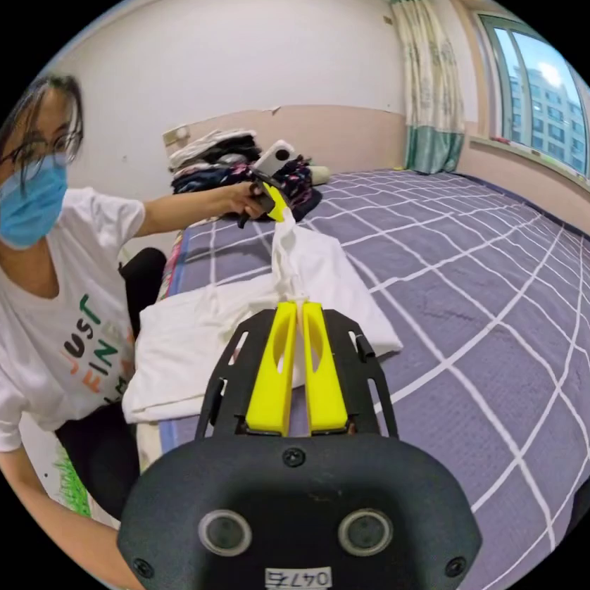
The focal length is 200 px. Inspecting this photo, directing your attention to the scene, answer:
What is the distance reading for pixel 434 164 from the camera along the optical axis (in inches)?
60.57

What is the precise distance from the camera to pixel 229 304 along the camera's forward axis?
1.600 ft

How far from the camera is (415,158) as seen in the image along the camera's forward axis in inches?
65.95

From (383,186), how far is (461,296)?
1.139m

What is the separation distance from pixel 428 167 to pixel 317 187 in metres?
1.413

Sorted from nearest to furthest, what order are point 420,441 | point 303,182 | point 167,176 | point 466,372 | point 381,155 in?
point 420,441 < point 466,372 < point 303,182 < point 167,176 < point 381,155

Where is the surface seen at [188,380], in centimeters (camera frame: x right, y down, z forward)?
(-21.5, 16.6, 34.0)

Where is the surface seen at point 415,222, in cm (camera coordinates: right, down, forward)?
(50.8, -31.9, 71.7)

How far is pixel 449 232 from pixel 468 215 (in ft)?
1.154

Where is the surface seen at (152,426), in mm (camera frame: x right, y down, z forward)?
(-296, 259, 286)

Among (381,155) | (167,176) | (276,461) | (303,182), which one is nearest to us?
(276,461)

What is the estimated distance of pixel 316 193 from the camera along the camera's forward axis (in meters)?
1.021

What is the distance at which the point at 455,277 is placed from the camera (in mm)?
450

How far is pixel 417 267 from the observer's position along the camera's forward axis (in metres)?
0.504

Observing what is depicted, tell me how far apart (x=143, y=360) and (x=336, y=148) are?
225.8 cm

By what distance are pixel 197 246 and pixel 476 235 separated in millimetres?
1240

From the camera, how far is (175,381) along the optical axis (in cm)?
33.7

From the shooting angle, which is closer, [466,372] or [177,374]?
[466,372]

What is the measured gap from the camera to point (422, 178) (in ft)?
4.854

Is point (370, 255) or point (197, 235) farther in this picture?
point (197, 235)

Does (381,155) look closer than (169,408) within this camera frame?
No

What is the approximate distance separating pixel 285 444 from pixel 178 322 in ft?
1.675

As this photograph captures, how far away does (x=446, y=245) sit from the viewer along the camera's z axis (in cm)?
57.0
